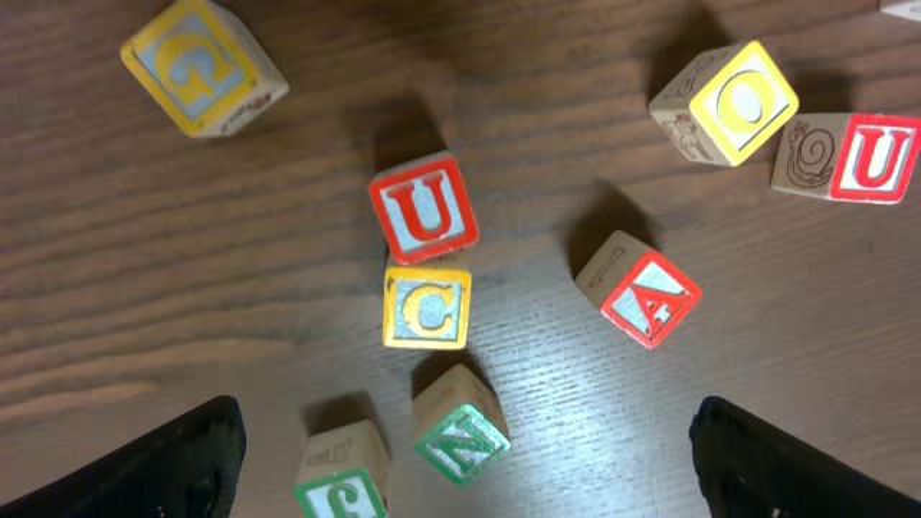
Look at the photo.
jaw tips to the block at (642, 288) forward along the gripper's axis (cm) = 7.7
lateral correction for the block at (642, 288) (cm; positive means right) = 6.6
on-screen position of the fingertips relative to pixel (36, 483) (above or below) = above
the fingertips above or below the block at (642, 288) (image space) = below
